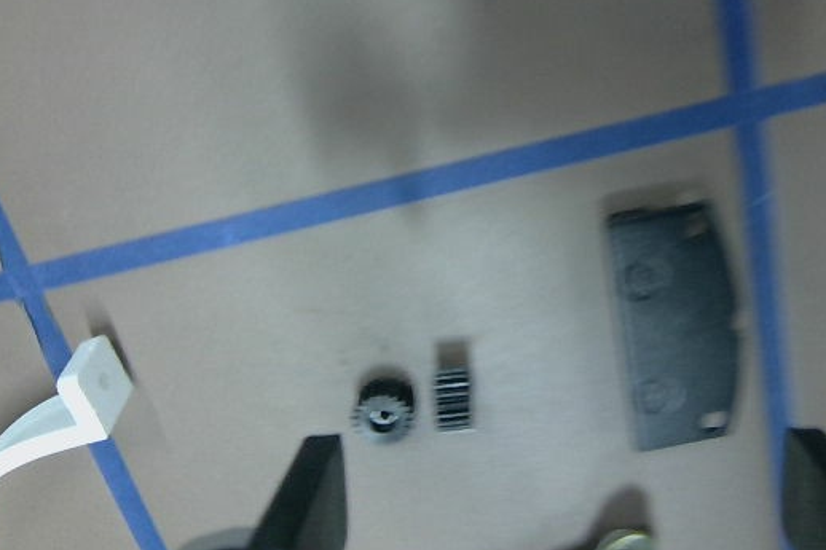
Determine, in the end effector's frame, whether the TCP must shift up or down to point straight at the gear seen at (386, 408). down
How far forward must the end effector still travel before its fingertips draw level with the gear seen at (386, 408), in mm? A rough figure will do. roughly 91 mm
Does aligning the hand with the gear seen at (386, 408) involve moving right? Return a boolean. false
